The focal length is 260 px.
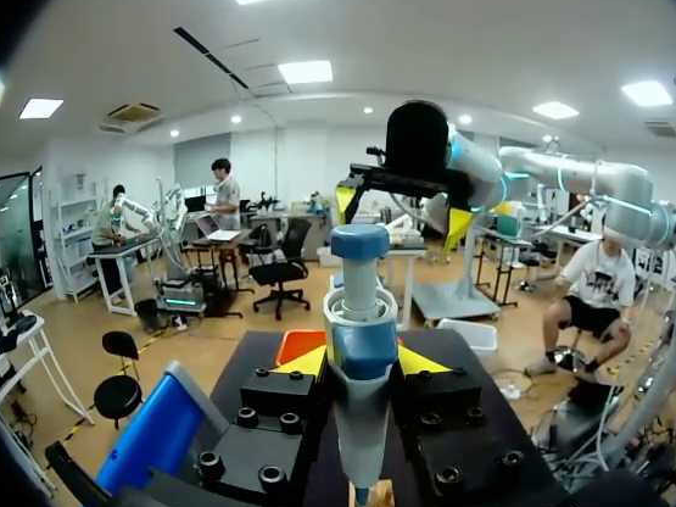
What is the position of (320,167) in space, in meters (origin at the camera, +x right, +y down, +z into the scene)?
(-0.351, -1.688, 4.902)

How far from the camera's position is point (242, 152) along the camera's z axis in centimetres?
506.0

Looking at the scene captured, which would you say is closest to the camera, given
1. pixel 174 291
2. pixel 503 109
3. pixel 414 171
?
pixel 414 171

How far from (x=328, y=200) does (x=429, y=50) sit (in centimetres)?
282.1

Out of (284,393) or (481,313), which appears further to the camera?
(481,313)

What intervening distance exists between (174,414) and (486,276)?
12.414 ft

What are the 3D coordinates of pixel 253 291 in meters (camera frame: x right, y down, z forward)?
(-1.012, 0.459, 2.975)

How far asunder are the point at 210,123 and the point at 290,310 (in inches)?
150.34

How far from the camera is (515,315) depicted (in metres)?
2.154

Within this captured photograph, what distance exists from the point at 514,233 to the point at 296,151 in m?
4.149

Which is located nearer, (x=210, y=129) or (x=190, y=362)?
(x=190, y=362)

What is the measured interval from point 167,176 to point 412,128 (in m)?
6.667

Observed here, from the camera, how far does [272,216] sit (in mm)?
4006

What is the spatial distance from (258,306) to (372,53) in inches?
115.38

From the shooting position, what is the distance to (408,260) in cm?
189.5

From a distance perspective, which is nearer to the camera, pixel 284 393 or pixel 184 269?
pixel 284 393

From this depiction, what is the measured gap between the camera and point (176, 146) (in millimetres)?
4997

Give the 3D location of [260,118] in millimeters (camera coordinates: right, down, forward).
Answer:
(-1476, -2460, 4156)

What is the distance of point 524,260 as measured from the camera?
294.1 cm

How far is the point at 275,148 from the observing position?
5.046m

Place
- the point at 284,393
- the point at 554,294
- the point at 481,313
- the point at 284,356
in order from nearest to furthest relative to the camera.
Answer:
the point at 284,393, the point at 284,356, the point at 481,313, the point at 554,294

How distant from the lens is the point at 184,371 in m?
0.237

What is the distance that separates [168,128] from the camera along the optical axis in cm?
358.3
